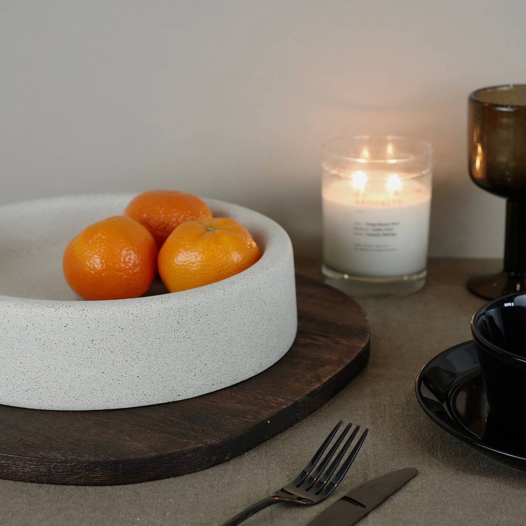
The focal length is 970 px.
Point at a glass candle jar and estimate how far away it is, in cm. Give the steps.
Location: (375, 213)
Edge pixels: (375, 293), (377, 137)
Span in the image = sqrt((377 - 375)^2 + (293 - 137)^2) = 156 px
True span ≈ 10.9 cm
Distance = focal length * true span / span in the image = 970 * 10.9 / 156 = 67.8 cm
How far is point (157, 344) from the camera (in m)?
0.534
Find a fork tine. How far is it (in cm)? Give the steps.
Location: (345, 465)
Edge pixels: (326, 496), (368, 429)
Span in the image = sqrt((368 - 326)^2 + (496 - 429)^2) = 79 px
True span ≈ 4.1 cm
Distance = focal length * true span / span in the image = 970 * 4.1 / 79 = 50.3 cm
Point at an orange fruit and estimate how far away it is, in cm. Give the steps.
Location: (205, 253)
Edge pixels: (158, 268), (252, 238)
Span in the image = sqrt((252 - 158)^2 + (268 - 238)^2) = 99 px
True span ≈ 5.8 cm
Distance = focal length * true span / span in the image = 970 * 5.8 / 99 = 56.8 cm
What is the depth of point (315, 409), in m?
0.559
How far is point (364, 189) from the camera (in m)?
0.668
